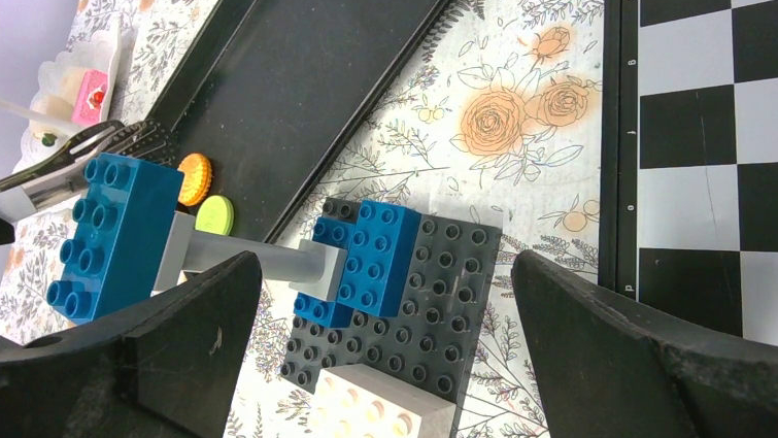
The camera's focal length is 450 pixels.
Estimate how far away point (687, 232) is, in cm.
18.4
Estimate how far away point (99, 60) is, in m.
0.590
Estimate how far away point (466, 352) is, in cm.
23.9
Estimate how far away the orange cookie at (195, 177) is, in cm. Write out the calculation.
Physical size ~ 4.7 cm
Edge pixels: (195, 154), (195, 204)
Apparent size = 204 - 154 = 50 px
Depth = focal length * physical size / apparent size = 450 * 4.7 / 50 = 42.3 cm
